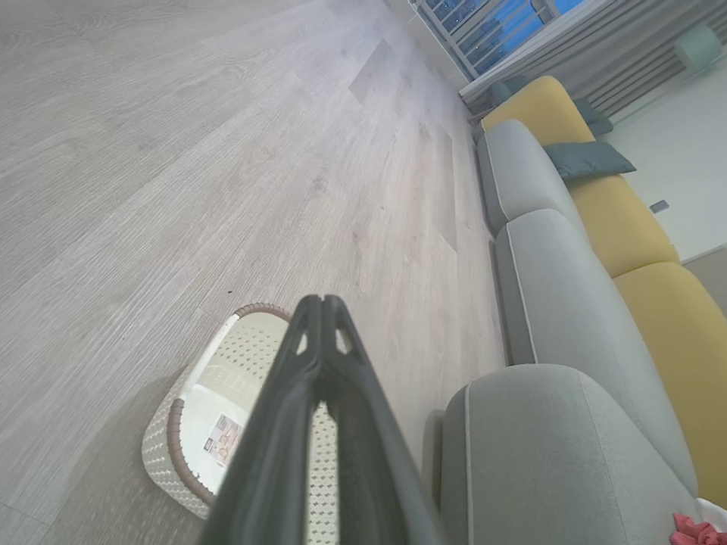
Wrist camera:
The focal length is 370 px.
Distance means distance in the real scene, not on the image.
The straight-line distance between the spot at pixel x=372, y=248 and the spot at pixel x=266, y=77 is 59 centimeters.
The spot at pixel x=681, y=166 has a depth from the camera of 256 centimeters.
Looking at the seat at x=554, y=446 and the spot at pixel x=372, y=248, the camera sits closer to the seat at x=554, y=446.
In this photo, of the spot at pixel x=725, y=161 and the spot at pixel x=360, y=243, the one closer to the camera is the spot at pixel x=360, y=243.
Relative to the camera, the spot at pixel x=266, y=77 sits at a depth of 104 centimeters.
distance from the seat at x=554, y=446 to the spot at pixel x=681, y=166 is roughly 282 centimeters
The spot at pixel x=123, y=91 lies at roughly 64 centimeters from the camera.
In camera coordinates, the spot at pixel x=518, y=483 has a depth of 64 centimeters.
